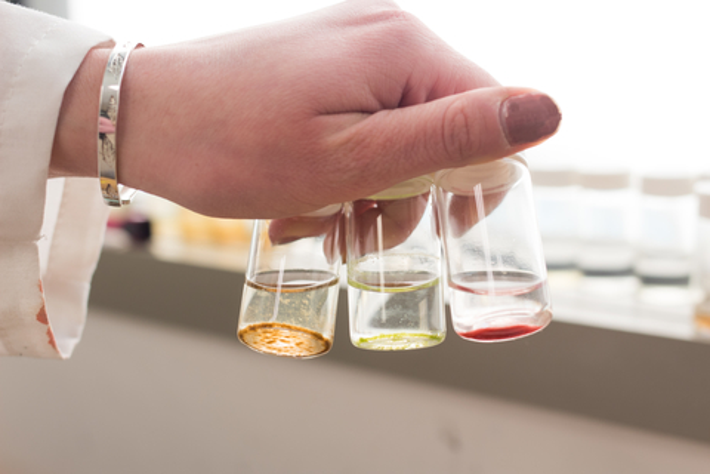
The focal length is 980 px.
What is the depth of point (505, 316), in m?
0.283
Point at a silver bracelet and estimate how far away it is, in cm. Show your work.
Position in the image: (110, 126)
Edges: (110, 205), (116, 45)
Span in pixels = sqrt((116 - 110)^2 + (205 - 45)^2) = 160 px
Real span: about 5.0 cm
Depth = focal length * real span / span in pixels = 980 * 5.0 / 160 = 30.6 cm
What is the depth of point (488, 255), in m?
0.286
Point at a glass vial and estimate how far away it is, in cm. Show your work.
Position in the image: (493, 251)
Edges: (479, 165), (506, 339)
Span in pixels = sqrt((506 - 479)^2 + (339 - 165)^2) = 176 px
Real span: about 5.2 cm
Depth = focal length * real span / span in pixels = 980 * 5.2 / 176 = 29.0 cm
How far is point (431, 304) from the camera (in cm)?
30.5
